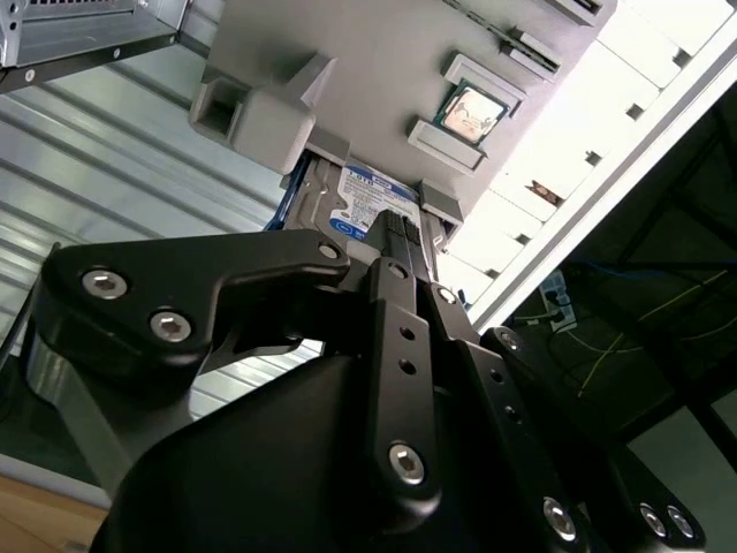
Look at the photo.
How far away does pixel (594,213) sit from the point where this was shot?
That's 36.1 centimetres.
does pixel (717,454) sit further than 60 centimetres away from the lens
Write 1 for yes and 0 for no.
1
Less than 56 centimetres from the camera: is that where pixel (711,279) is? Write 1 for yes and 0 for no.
0
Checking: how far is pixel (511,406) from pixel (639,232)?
I'd say 132.7 centimetres.
